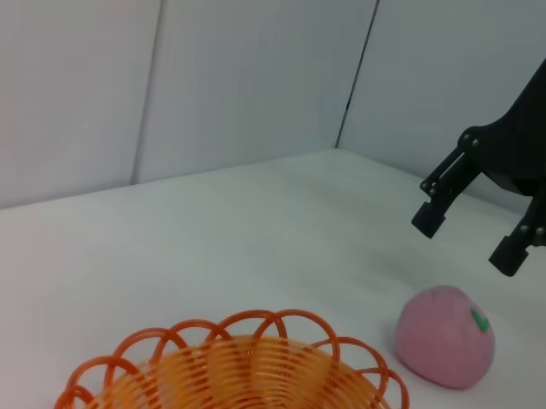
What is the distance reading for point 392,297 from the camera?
522 millimetres

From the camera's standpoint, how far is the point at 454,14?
853 mm

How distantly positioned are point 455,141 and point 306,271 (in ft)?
1.424

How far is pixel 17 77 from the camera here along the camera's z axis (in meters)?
0.477

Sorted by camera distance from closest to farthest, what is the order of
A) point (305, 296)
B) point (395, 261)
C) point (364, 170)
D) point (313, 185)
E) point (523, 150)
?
point (523, 150), point (305, 296), point (395, 261), point (313, 185), point (364, 170)

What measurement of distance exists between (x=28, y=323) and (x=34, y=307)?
0.017 meters

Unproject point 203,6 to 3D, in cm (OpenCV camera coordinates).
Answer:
(-6.1, -17.5, 60.6)

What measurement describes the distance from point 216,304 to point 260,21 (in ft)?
1.138

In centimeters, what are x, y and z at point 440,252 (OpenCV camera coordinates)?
(16.1, 4.6, 64.4)

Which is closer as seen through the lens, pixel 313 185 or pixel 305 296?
pixel 305 296

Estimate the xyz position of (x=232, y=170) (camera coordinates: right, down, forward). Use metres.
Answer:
(-0.045, -0.038, 0.739)

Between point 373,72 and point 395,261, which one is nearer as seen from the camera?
point 395,261

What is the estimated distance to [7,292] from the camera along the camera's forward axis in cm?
40.5

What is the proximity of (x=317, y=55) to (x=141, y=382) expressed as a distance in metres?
0.581

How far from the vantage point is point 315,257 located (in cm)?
56.0

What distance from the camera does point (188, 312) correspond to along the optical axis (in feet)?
1.407

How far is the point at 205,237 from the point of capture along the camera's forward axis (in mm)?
547

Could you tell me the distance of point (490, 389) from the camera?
42.4 cm

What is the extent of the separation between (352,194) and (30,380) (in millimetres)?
485

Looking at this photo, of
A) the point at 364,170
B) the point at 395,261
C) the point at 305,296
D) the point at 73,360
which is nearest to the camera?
the point at 73,360

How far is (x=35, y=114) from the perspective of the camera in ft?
1.650

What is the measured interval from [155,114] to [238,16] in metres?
0.129

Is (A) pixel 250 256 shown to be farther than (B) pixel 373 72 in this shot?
No
